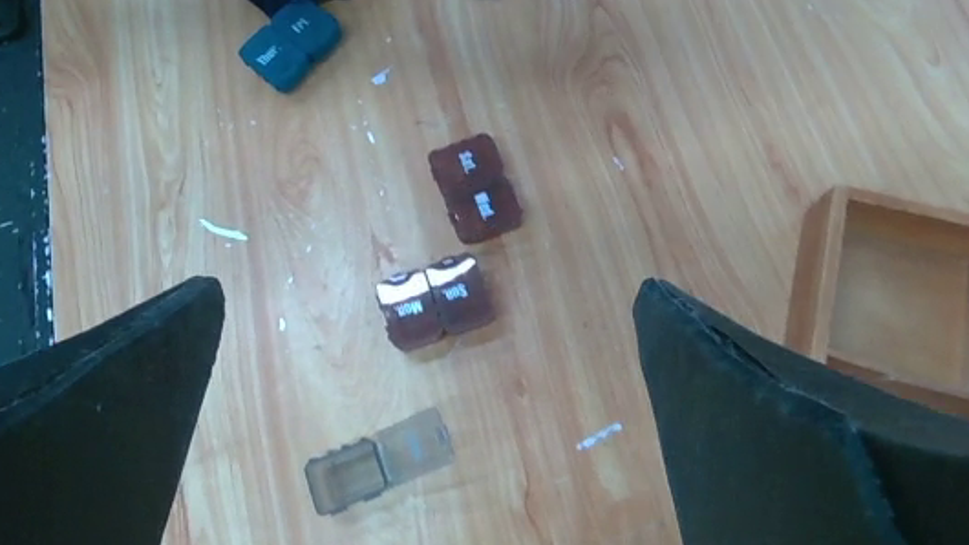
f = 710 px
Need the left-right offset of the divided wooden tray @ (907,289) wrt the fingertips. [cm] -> right by 25.1
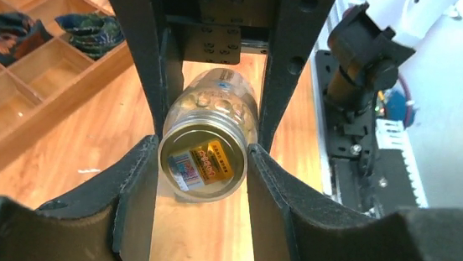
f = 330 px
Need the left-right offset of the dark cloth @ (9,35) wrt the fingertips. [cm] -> left by 28.5
